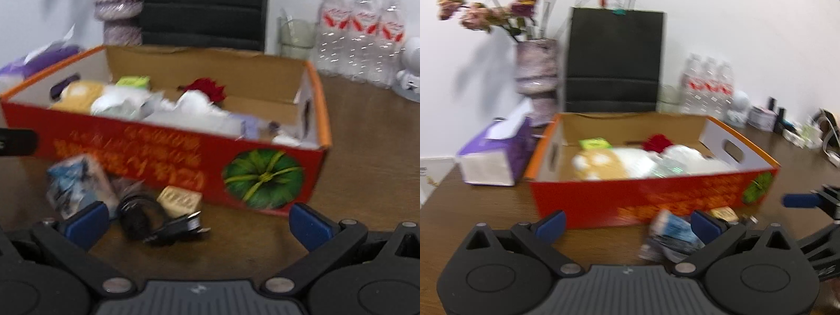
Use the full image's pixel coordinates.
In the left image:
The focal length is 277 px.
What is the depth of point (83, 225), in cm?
10.5
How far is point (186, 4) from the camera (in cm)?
50.1
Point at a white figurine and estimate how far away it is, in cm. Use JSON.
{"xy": [416, 69], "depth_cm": 43.4}
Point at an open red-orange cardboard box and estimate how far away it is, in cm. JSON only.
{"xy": [183, 150], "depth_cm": 20.3}
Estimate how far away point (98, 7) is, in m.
0.553
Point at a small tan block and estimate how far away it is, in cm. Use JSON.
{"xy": [179, 199], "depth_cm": 21.6}
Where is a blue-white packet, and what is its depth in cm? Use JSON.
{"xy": [80, 187], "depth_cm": 19.1}
